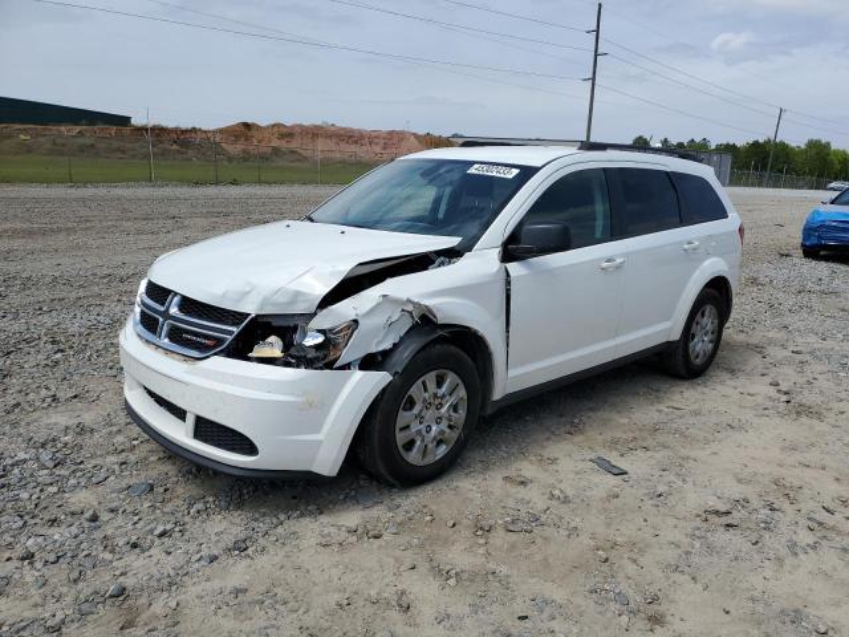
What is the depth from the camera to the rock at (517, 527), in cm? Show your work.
Edge pixels: (504, 525), (533, 527)
Actual span parallel to the image plane ≈ 14.6 cm
Span in pixels = sqrt((533 - 504)^2 + (527 - 525)^2) = 29 px
Focal length ≈ 740 px
Distance from the camera = focal length * actual span / span in pixels = 740 * 14.6 / 29 = 372.6 cm
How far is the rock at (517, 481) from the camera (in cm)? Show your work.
Edge pixels: (503, 477), (530, 482)
Actual span parallel to the image plane ≈ 15.6 cm
Span in pixels = sqrt((530 - 503)^2 + (482 - 477)^2) = 27 px
Distance from the camera = focal length * actual span / span in pixels = 740 * 15.6 / 27 = 427.6 cm
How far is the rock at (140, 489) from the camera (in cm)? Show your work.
Edge pixels: (127, 492), (154, 485)
Actual span parallel to the image plane ≈ 14.3 cm
Span in pixels = sqrt((154 - 127)^2 + (492 - 485)^2) = 28 px
Distance from the camera = focal length * actual span / span in pixels = 740 * 14.3 / 28 = 377.9 cm
